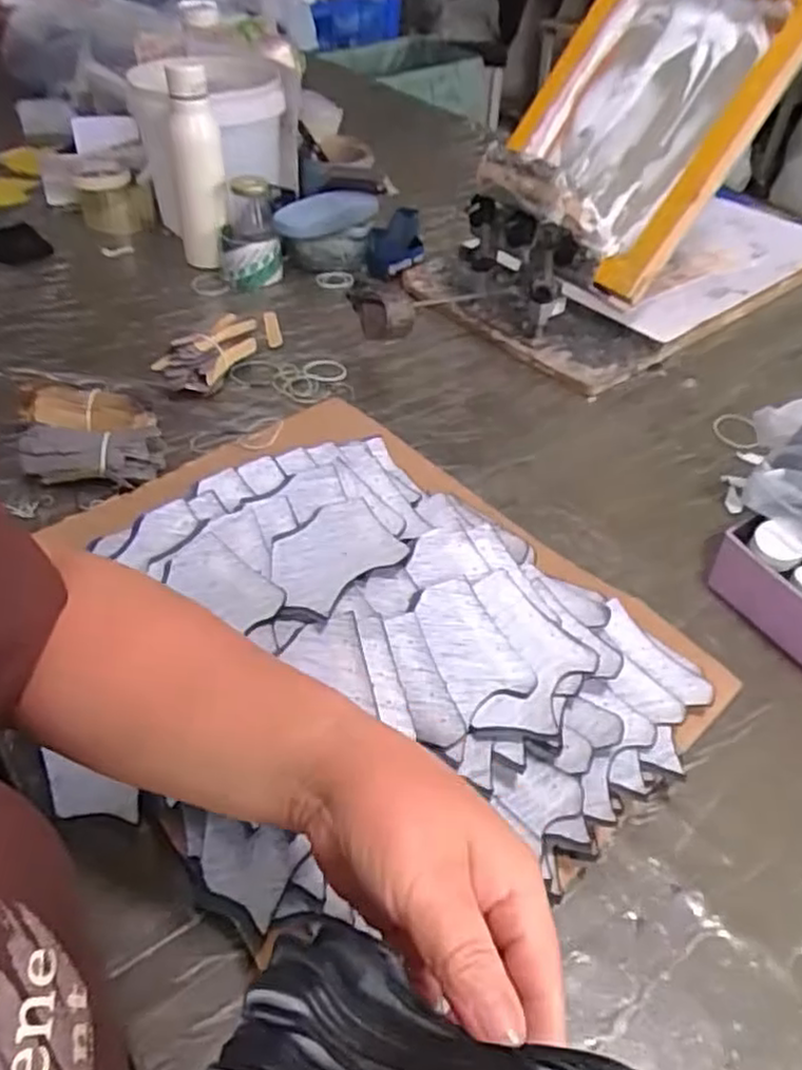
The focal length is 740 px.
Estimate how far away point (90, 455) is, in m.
0.664
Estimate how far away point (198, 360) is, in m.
0.792
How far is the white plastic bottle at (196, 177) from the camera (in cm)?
95.1
